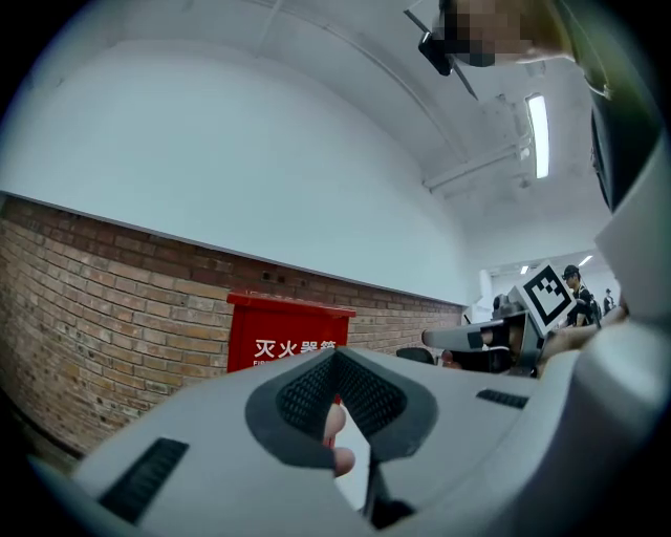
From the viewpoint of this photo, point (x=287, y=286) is 76.4 cm away.
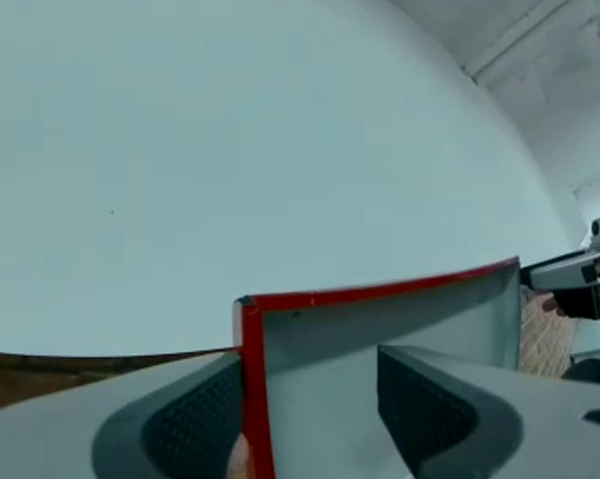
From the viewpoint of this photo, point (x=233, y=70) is 28.1 cm away.
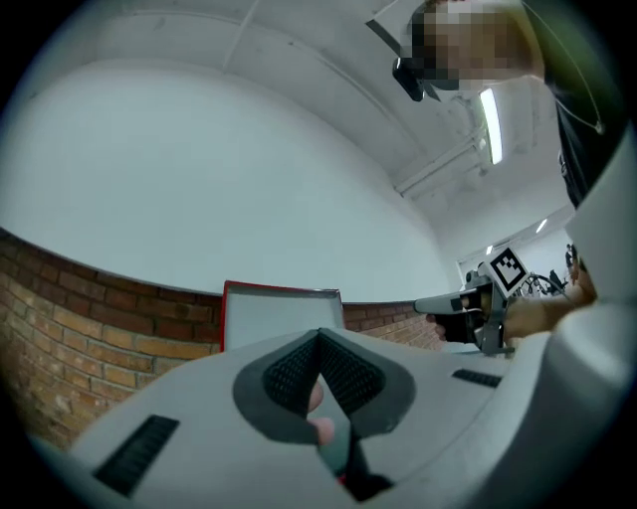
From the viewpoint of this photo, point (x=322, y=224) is 63.3 cm away.
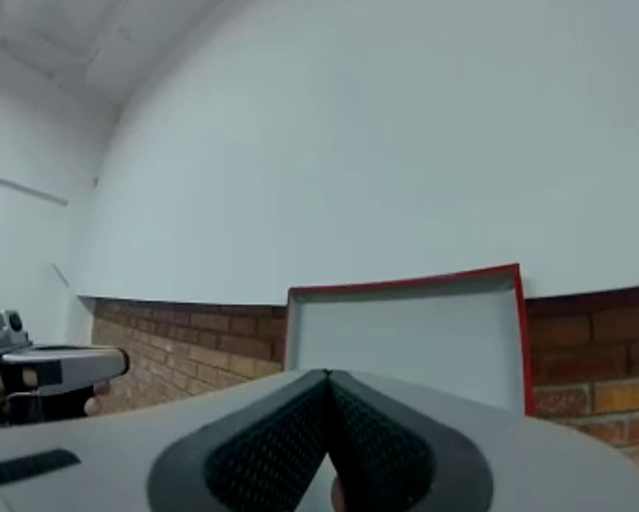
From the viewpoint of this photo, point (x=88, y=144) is 203.9 cm away.
